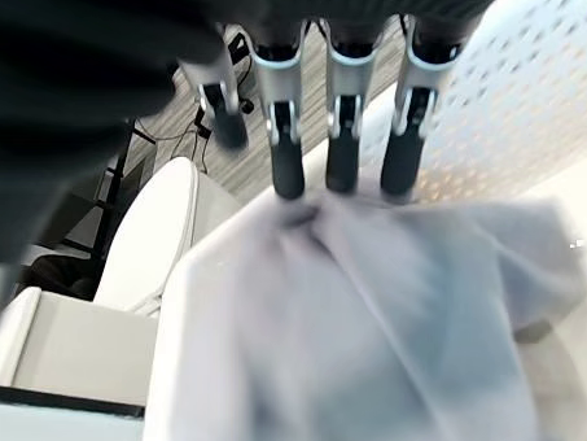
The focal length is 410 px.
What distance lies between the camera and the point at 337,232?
0.152m

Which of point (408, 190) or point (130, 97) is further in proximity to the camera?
point (408, 190)

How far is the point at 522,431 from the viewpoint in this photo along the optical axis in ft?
0.528

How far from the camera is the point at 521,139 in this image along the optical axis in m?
0.248

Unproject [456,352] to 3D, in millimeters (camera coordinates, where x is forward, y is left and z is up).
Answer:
(156, -62, -50)

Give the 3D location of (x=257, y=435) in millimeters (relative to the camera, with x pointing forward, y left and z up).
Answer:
(149, 13, -76)

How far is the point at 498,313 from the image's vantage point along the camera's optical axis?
0.163 m

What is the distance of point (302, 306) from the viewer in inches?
6.04

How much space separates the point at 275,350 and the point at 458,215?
9.2 centimetres

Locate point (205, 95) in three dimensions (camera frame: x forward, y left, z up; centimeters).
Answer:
(13.9, 3.0, 4.3)

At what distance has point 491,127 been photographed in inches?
9.38

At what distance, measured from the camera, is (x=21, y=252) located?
85 mm

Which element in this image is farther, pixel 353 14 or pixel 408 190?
pixel 408 190

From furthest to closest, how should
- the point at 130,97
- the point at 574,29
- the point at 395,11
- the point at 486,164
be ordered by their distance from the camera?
the point at 486,164 → the point at 574,29 → the point at 395,11 → the point at 130,97

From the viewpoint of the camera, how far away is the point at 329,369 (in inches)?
5.94

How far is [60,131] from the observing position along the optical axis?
61 millimetres

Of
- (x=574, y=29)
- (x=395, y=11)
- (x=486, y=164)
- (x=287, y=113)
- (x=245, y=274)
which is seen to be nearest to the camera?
(x=395, y=11)

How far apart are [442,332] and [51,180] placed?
140 millimetres

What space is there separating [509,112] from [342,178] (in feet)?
0.449

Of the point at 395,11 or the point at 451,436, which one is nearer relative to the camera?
the point at 395,11

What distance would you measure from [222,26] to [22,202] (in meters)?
0.042
